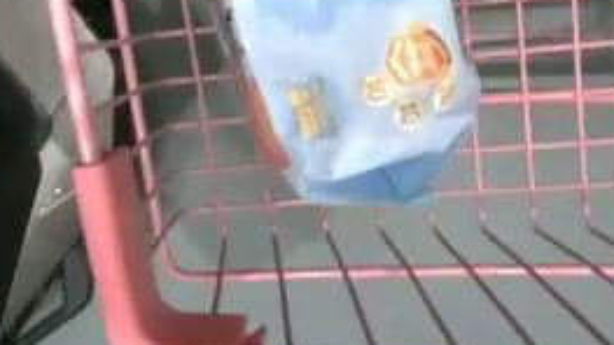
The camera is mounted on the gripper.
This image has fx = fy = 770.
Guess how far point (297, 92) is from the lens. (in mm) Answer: 255
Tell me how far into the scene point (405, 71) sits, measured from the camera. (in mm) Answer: 253
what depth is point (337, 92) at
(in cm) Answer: 25.4
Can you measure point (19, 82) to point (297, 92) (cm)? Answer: 58.5
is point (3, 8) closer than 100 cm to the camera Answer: Yes.
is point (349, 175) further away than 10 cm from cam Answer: Yes.
